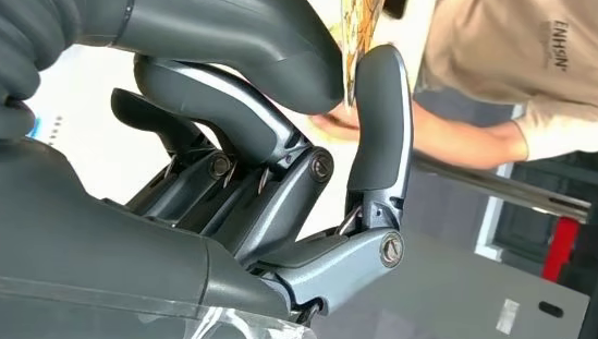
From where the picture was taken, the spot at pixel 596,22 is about 0.72 m away.
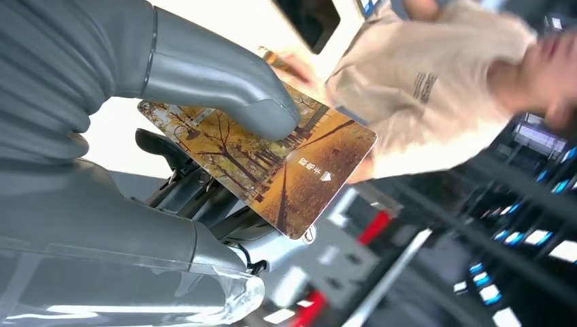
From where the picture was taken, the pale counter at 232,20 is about 0.39 m away.
